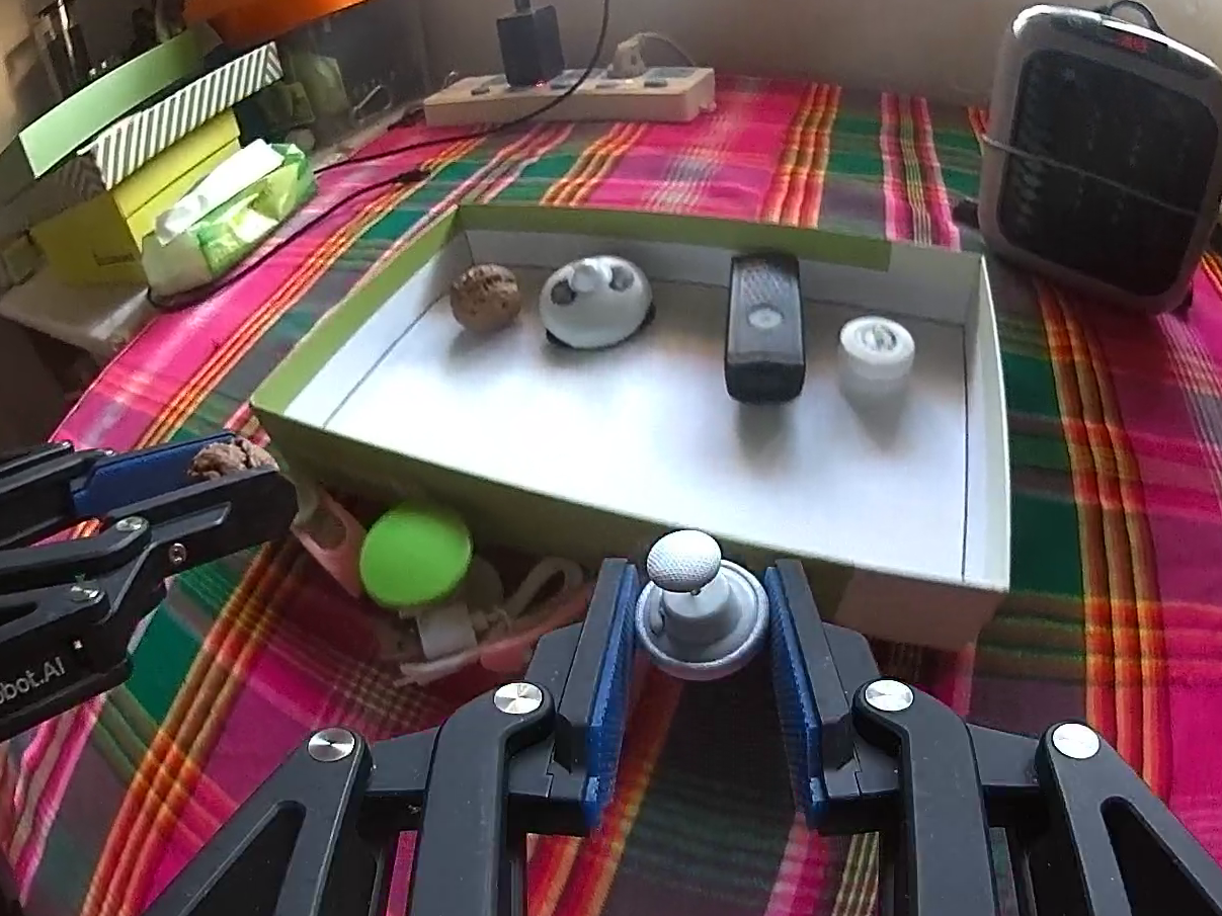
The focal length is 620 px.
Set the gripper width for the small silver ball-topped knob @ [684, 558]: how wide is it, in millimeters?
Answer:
12 millimeters
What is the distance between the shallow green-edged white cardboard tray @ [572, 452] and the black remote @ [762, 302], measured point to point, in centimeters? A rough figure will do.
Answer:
9 centimeters
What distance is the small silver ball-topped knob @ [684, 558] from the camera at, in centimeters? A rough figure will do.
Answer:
10 centimeters
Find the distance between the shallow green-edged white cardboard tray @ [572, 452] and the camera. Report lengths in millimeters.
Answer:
206 millimeters
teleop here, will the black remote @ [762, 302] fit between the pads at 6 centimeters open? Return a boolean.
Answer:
true
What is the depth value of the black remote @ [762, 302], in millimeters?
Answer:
220 millimeters
